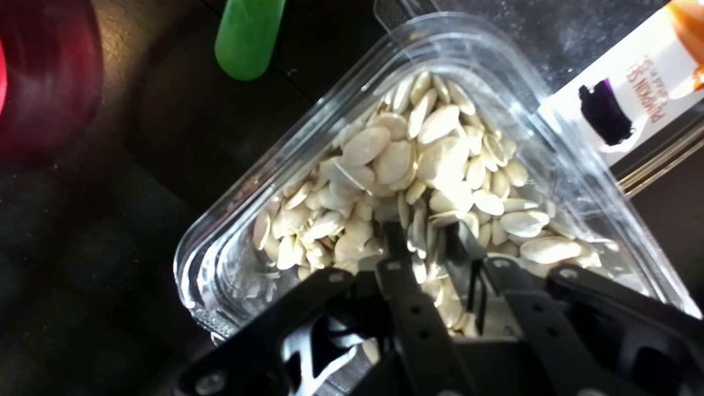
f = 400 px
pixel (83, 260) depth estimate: 20.7 cm
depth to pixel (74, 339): 22.7 cm
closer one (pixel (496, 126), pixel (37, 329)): Pixel (496, 126)
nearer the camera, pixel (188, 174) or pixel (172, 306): Pixel (188, 174)
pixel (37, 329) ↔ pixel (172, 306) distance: 7.5 cm
